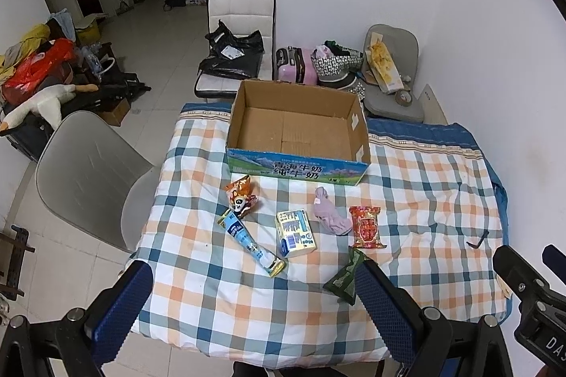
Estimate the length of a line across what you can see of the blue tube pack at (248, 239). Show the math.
Actual span ≈ 17.8 cm
Edge pixels: (223, 214), (280, 272)
Span in pixels = sqrt((280 - 223)^2 + (272 - 214)^2) = 81 px
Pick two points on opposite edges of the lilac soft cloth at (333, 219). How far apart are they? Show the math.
Actual span ≈ 11.3 cm
Edge pixels: (314, 196), (345, 235)
Span in pixels = sqrt((345 - 314)^2 + (235 - 196)^2) = 50 px
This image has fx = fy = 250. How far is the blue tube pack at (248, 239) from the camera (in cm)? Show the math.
Depth = focal length * actual span / span in pixels = 250 * 17.8 / 81 = 54.9 cm
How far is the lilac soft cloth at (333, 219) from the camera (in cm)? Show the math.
Depth = focal length * actual span / span in pixels = 250 * 11.3 / 50 = 56.5 cm
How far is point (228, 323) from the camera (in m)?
0.447
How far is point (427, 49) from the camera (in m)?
1.065
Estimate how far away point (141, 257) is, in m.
0.523
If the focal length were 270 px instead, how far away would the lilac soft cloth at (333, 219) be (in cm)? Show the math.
Depth = focal length * actual span / span in pixels = 270 * 11.3 / 50 = 61.0 cm
